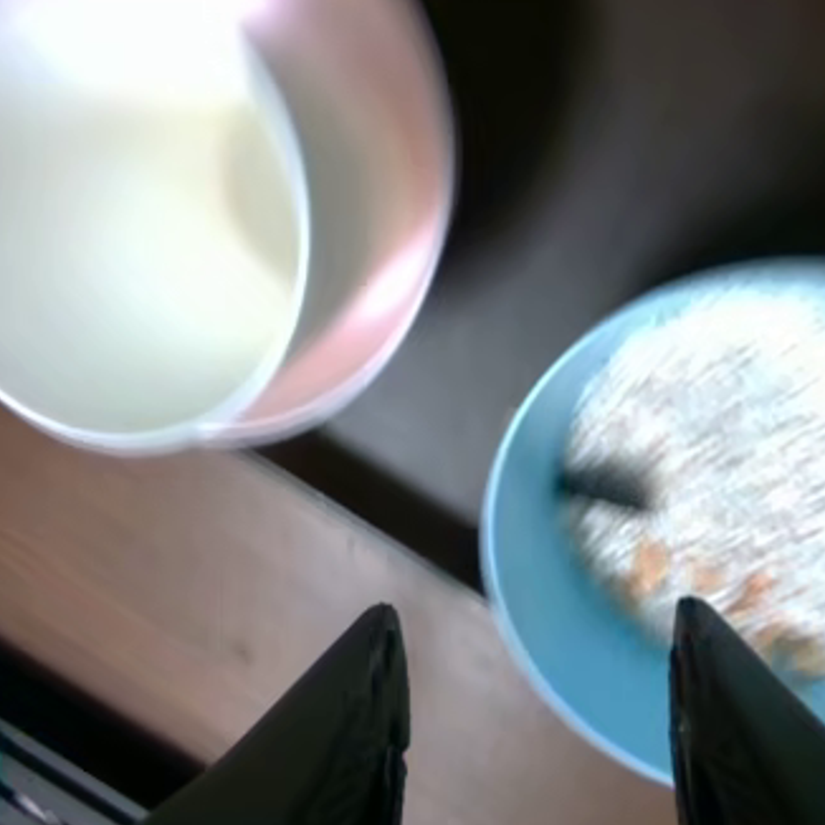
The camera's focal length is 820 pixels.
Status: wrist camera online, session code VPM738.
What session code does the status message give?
The session code is VPM738.

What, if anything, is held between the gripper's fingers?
Nothing, the fingers are open

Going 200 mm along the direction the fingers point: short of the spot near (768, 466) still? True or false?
false

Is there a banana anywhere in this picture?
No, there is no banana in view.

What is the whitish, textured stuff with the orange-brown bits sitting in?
A blue dish

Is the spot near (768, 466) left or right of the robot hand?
right

